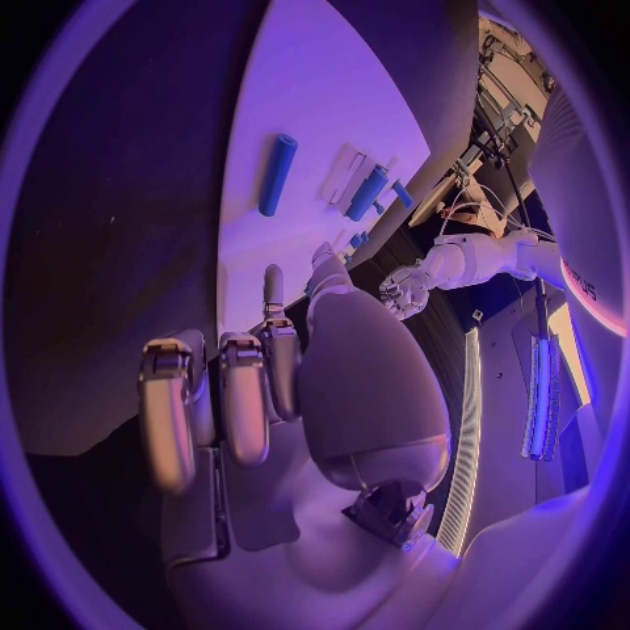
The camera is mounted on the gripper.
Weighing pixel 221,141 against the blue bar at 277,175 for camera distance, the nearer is pixel 221,141.
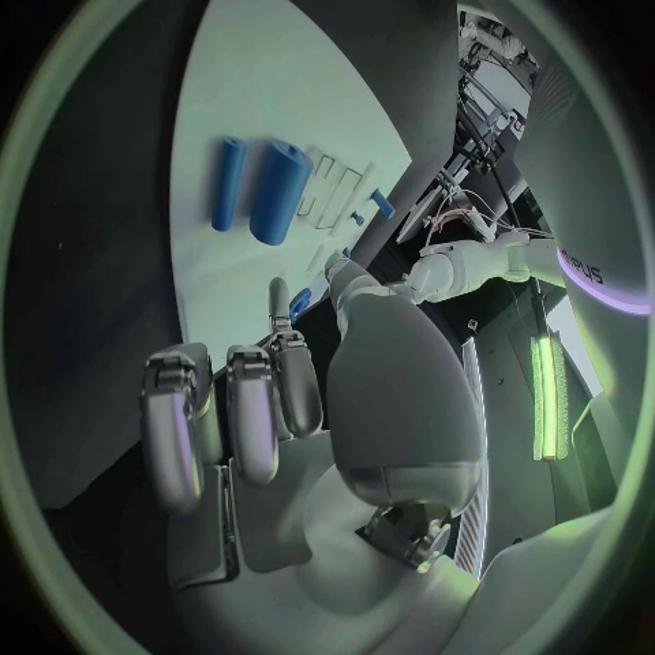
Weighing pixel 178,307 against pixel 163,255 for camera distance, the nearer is pixel 163,255.
